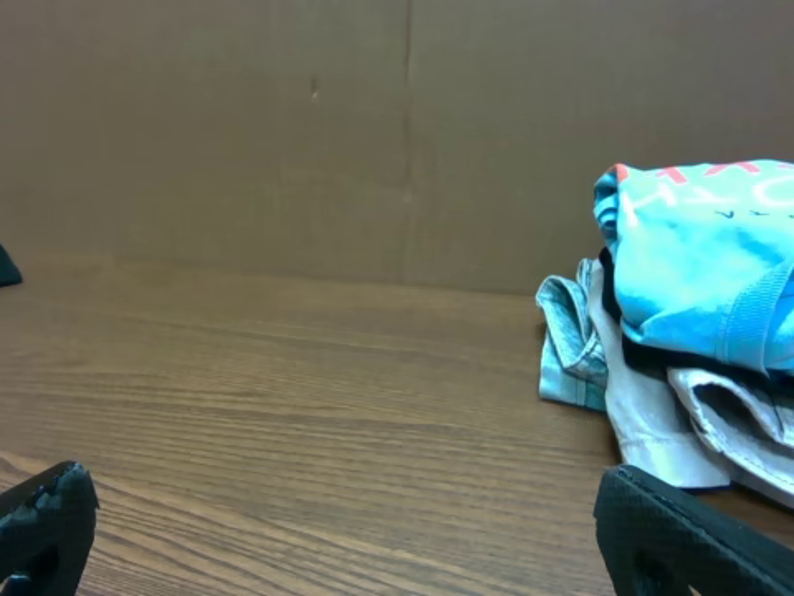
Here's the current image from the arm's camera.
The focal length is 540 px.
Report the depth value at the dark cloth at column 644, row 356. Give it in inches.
Maybe 13.5 inches.
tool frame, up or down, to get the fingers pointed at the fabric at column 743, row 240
In the gripper frame, pointing straight at the fabric at column 743, row 240 requires the gripper to move down.
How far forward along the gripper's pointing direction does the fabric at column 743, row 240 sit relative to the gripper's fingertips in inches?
8.7 inches forward.
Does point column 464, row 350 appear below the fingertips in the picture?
No.
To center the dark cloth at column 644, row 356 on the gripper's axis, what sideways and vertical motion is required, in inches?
Go 7.5 inches to the right and 4.2 inches down.
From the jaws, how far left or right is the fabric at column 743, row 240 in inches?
That's 8.9 inches to the right.
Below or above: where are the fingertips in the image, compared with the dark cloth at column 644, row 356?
In the image, the fingertips are below the dark cloth at column 644, row 356.
